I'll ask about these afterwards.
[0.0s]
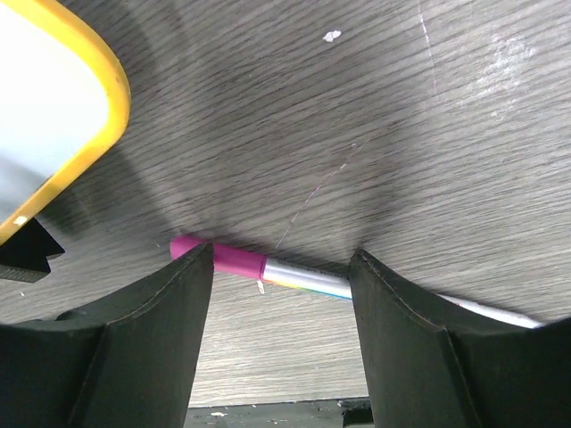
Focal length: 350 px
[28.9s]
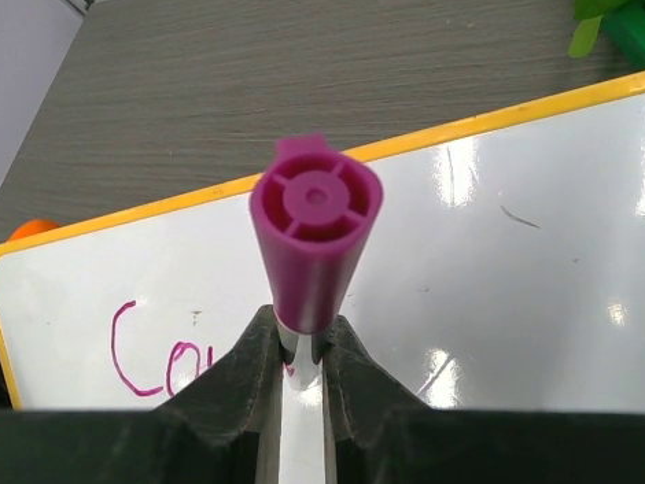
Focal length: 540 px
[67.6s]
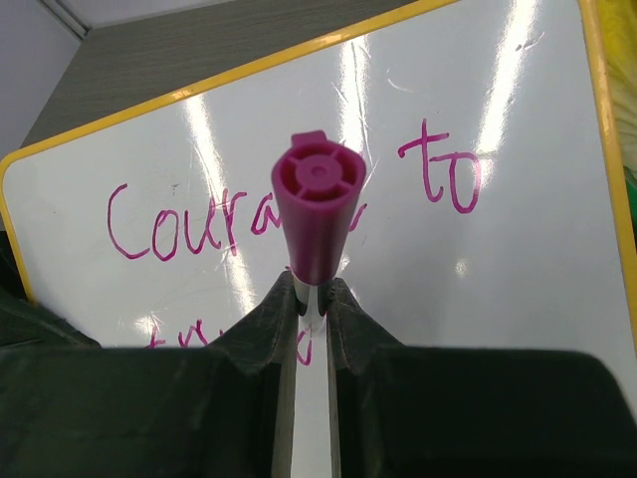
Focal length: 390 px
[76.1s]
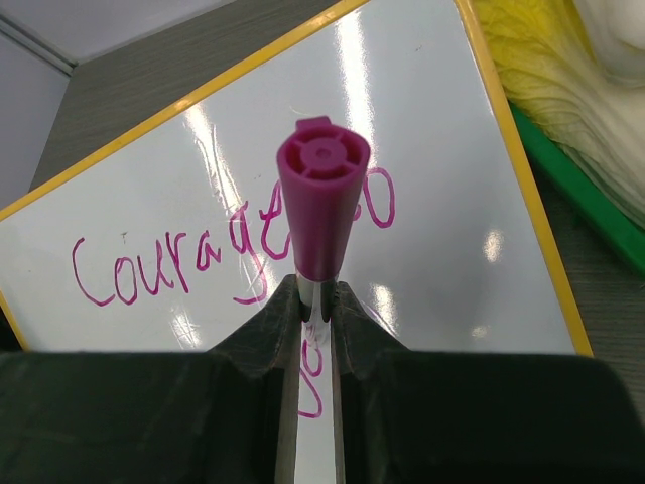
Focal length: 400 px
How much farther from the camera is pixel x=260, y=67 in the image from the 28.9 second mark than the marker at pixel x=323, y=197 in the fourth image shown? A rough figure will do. 437 millimetres
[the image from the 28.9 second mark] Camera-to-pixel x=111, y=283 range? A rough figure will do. 235 millimetres
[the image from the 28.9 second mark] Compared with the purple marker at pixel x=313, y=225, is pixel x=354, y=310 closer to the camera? no
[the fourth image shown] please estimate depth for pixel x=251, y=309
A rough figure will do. 213 millimetres
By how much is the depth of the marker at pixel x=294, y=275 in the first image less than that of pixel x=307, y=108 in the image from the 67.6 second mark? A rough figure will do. 34 millimetres
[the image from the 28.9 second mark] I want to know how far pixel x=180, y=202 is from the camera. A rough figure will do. 212 millimetres
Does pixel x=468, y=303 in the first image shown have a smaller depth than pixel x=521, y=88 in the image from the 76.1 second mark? yes
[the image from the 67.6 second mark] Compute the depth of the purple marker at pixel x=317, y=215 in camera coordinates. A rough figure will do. 59 millimetres
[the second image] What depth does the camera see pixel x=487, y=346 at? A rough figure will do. 172 millimetres
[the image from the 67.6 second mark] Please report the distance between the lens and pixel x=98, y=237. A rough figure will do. 240 millimetres
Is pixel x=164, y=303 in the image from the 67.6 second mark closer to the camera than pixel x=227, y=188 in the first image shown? no
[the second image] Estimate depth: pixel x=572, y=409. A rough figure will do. 169 millimetres
